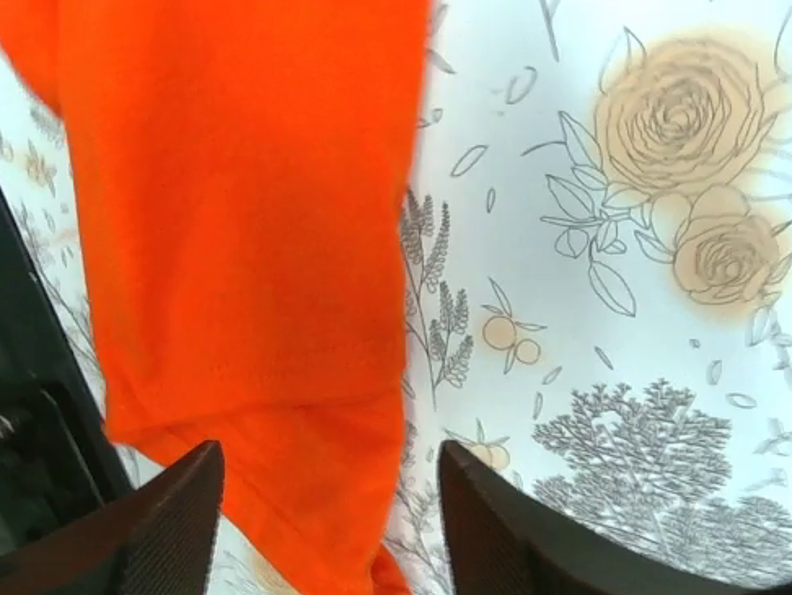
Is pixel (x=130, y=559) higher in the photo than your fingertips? No.
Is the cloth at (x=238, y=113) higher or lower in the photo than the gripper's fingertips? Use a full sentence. The cloth at (x=238, y=113) is higher in the photo.
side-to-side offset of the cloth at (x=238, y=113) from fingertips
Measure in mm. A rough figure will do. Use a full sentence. Compared with the fingertips, the cloth at (x=238, y=113) sits off to the side by 29 mm left.
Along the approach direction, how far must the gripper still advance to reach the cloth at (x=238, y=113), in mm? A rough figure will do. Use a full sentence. The forward distance from the fingertips along the gripper's pointing direction to the cloth at (x=238, y=113) is 109 mm.
